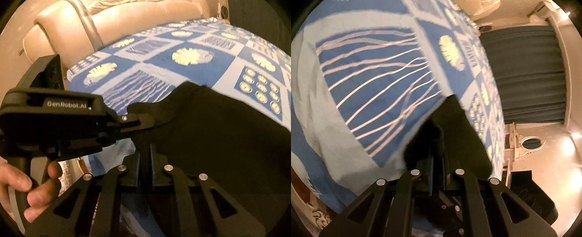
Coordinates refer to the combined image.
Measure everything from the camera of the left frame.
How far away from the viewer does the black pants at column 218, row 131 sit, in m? 0.124
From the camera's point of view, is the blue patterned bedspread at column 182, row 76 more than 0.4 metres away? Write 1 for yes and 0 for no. 0
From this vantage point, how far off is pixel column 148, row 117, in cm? 13.3
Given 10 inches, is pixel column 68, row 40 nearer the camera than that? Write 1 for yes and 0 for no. 0
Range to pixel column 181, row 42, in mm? 384
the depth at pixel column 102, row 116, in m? 0.079
